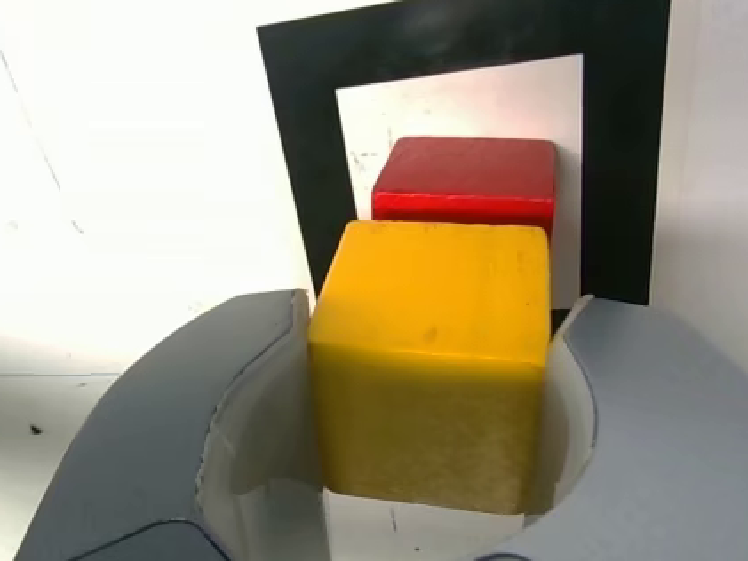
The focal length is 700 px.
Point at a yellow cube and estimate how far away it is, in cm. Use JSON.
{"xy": [430, 327], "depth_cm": 11.2}
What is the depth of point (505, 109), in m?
0.176
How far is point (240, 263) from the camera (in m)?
0.222
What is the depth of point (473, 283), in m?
0.120
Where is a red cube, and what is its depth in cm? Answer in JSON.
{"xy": [450, 180], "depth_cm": 15.6}
